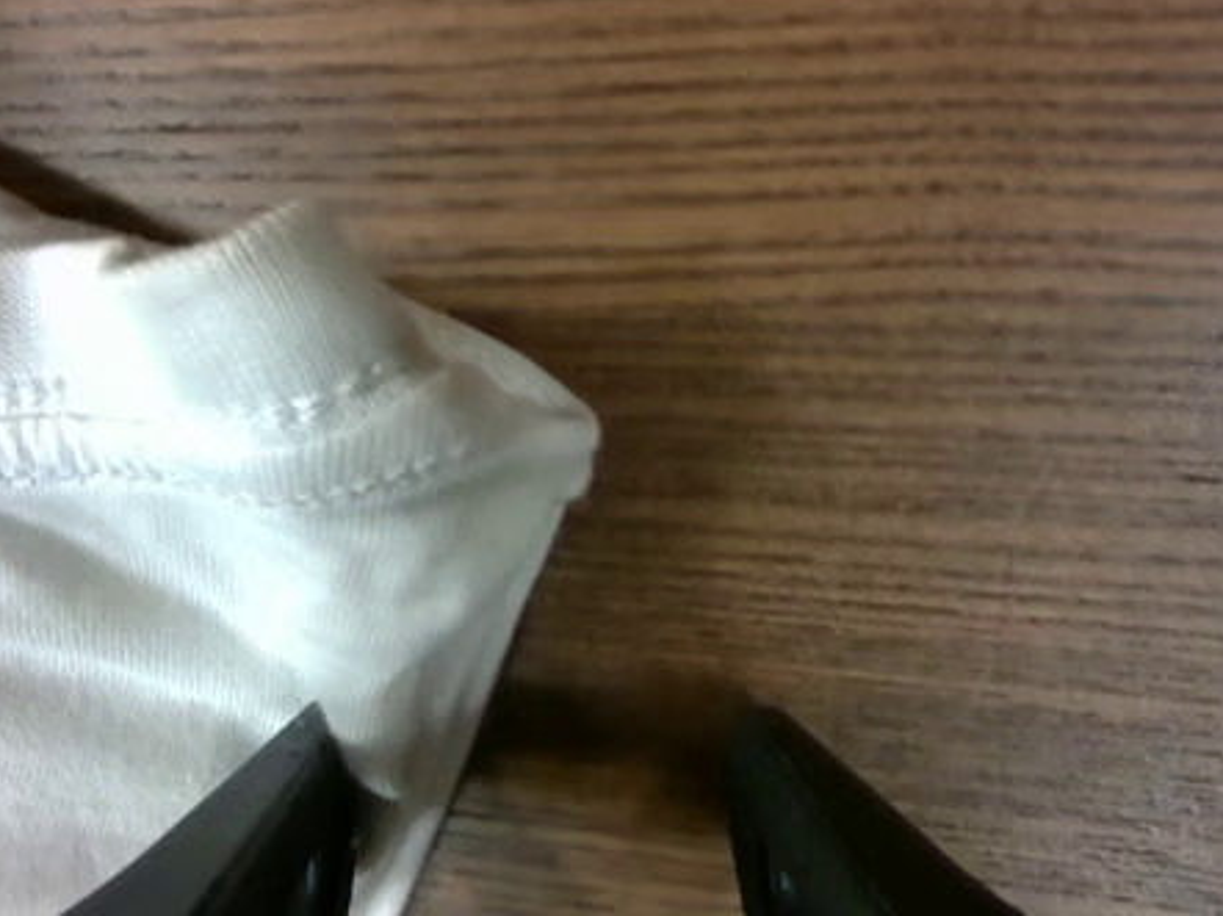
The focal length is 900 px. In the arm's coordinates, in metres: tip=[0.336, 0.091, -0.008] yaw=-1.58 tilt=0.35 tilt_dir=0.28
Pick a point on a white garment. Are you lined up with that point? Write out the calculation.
White garment: at (131, 491)
Where the gripper would land: (564, 724)
Offset right in the image ≈ -0.046 m
Offset up in the image ≈ 0.026 m
Image right, in the arm's axes = (cos(yaw), sin(yaw)) = (cos(-1.58), sin(-1.58)) = (-0.009, -1.000)
Image up, in the arm's axes = (-sin(yaw), cos(yaw)) = (1.000, -0.009)
Move = offset right × image right + offset up × image up = -0.046 × (-0.009, -1.000) + 0.026 × (1.000, -0.009) = (0.026, 0.046) m
New position = tip + move = (0.336, 0.091) + (0.026, 0.046) = (0.362, 0.137) m
Distance to move = √(0.026² + 0.046²) = 0.053 m
Lined up (within 0.02 m)? 0.053 ≥ 0.02, so no
